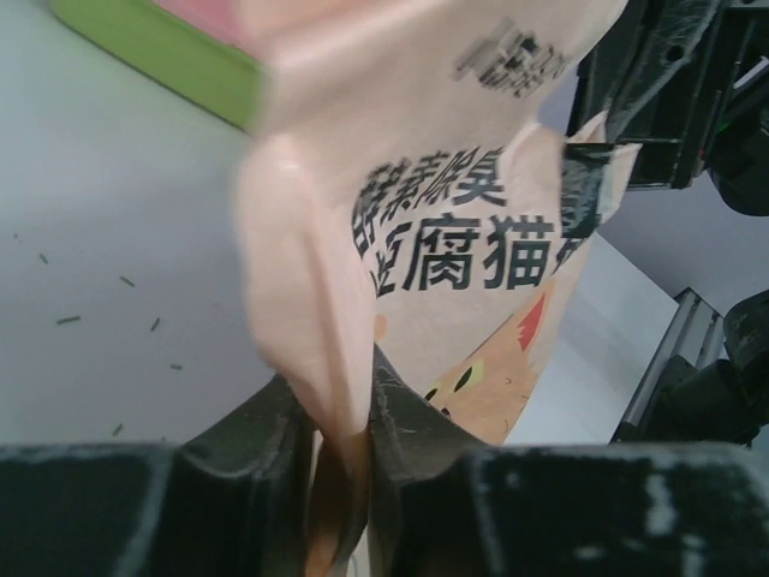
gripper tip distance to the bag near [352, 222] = 6 cm.
